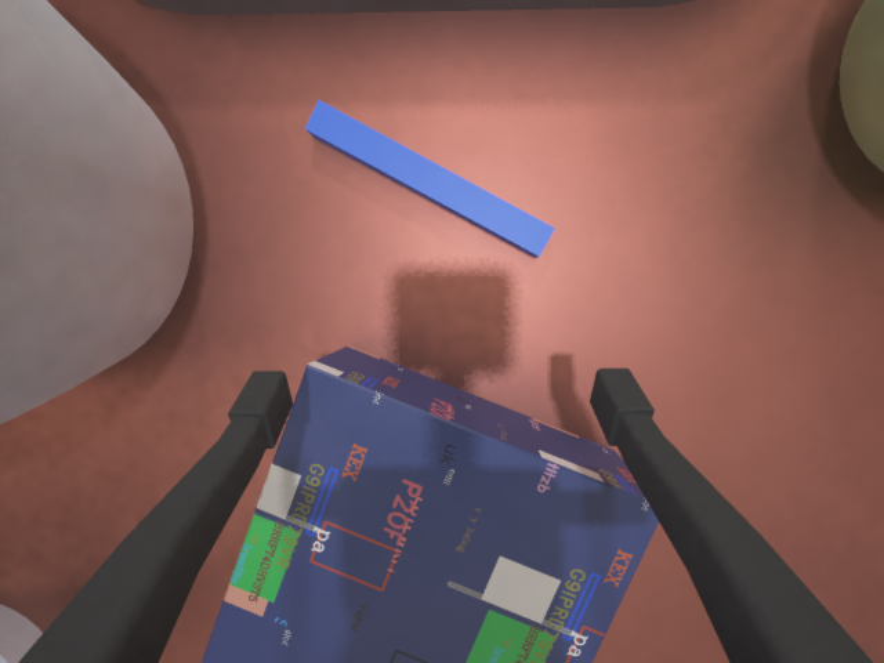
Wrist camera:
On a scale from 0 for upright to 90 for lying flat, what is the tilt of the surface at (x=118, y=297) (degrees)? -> 10 degrees
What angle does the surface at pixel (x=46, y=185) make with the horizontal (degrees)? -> 83 degrees
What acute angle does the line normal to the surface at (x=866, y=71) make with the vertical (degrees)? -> 72 degrees
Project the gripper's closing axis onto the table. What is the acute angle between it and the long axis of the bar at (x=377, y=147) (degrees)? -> 29 degrees
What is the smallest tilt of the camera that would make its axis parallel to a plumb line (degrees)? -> 6 degrees
